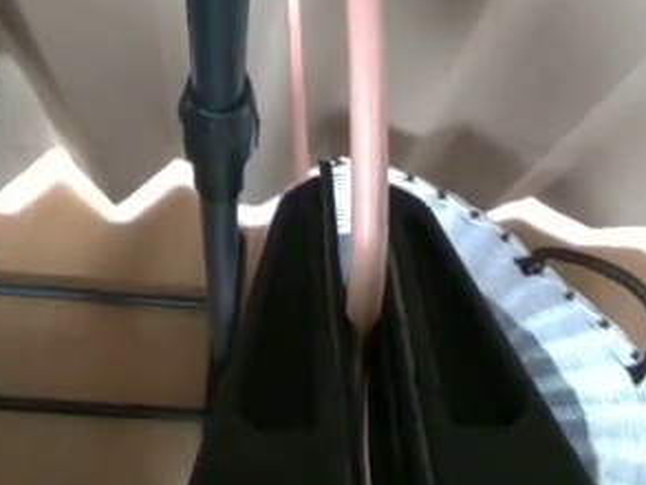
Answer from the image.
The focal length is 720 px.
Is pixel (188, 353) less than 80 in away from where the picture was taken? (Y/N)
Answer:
Y.
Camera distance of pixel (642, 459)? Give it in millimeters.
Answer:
Approximately 684 mm.
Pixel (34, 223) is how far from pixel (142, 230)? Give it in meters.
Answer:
I get 0.154 m.
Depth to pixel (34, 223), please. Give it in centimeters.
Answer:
Close to 102.2 cm.
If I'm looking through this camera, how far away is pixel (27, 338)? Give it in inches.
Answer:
39.2 in.
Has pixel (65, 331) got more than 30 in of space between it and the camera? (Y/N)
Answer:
Y.
